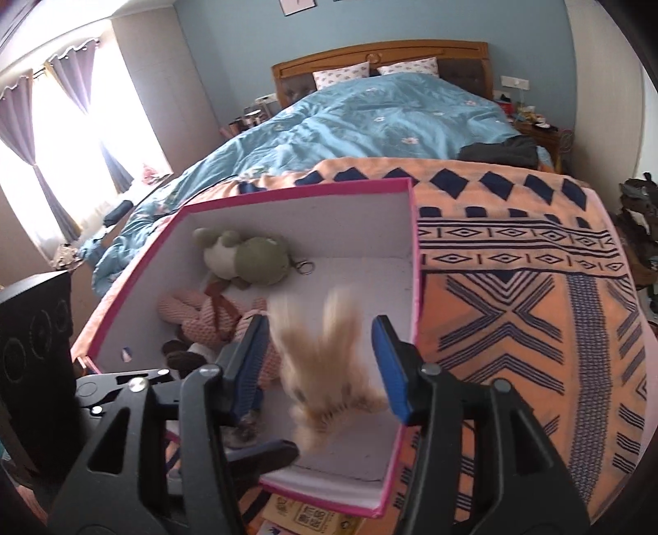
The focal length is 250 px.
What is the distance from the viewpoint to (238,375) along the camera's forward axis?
7.6 cm

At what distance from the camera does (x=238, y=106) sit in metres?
2.195

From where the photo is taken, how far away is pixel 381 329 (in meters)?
0.104

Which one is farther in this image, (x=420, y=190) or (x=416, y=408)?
(x=420, y=190)

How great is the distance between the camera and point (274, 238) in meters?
0.305

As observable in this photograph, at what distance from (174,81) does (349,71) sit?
1749 mm

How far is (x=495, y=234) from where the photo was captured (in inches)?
10.20

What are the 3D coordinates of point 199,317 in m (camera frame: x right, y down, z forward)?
(-0.116, 0.058, 0.223)

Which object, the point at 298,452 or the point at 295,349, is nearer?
the point at 298,452

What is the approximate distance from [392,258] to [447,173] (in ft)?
0.657

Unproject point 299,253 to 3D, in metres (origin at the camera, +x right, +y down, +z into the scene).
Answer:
(-0.024, -0.005, 0.317)

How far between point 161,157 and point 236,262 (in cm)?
238.3

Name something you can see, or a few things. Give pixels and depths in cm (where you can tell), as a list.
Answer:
- cream fluffy plush rabbit (325, 371): 12.9 cm
- pink-rimmed white cardboard box (413, 255)

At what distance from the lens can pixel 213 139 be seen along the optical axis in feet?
7.929

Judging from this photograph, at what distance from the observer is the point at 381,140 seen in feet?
2.604

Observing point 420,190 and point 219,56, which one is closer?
point 420,190

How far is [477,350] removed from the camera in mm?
185

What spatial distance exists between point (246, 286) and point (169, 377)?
18.2 centimetres
